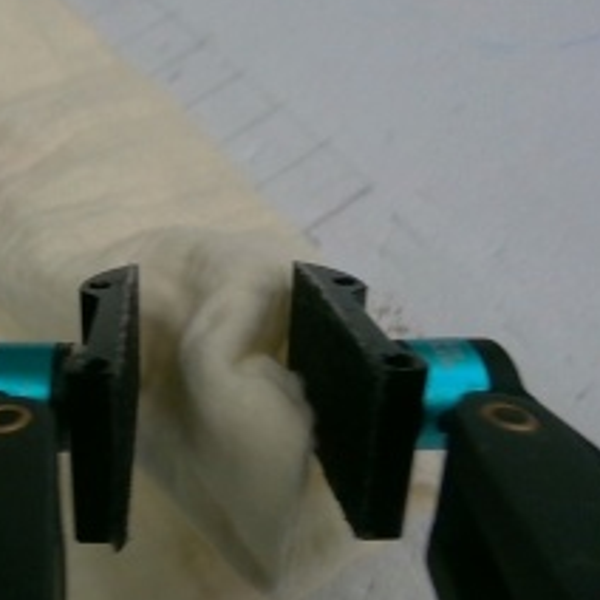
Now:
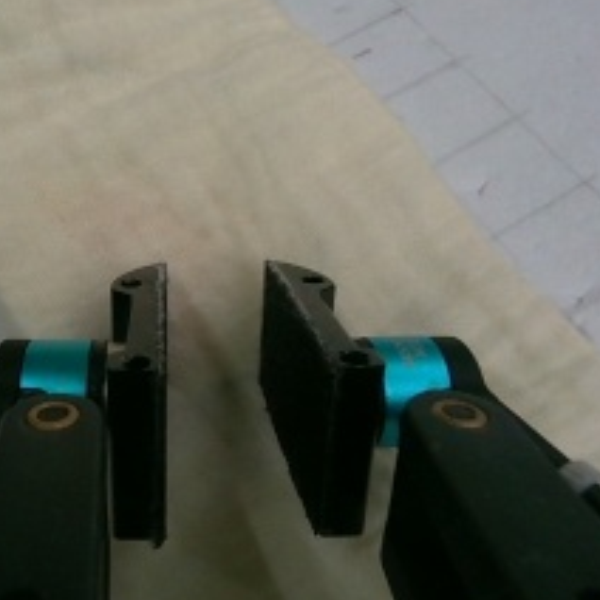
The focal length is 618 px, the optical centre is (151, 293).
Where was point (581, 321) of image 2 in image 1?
[315, 234]
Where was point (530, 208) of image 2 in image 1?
[285, 165]
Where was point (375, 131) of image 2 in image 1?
[180, 128]
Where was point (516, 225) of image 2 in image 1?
[274, 178]
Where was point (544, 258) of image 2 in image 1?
[292, 197]
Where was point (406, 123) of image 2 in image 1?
[202, 120]
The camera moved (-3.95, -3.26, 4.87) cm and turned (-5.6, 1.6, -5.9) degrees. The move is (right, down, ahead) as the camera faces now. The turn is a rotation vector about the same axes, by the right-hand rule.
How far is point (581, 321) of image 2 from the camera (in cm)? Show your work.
In image 1: (315, 234)
Lens distortion: small
Without the rotation = (315, 234) rotated by (5.6, -1.6, 5.9) degrees = (307, 190)
Shift in x = 307 - 581 = -274 px
Pixels from centre = 307 - 151 = 156 px
Depth = (focal length * move right - pixels from centre * move ahead) / shift = (618 * (-3.95) - 156 * 4.87) / (-274) = (-2441.1 - 759.72) / (-274) = -3200.82 / (-274) = 11.7 cm
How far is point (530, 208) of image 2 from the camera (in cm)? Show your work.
In image 1: (285, 165)
Lens distortion: small
Without the rotation = (285, 165) rotated by (5.6, -1.6, 5.9) degrees = (286, 116)
Shift in x = 286 - 530 = -244 px
Pixels from centre = 286 - 151 = 135 px
Depth = (focal length * move right - pixels from centre * move ahead) / shift = (618 * (-3.95) - 135 * 4.87) / (-244) = (-2441.1 - 657.45) / (-244) = -3098.55 / (-244) = 12.7 cm
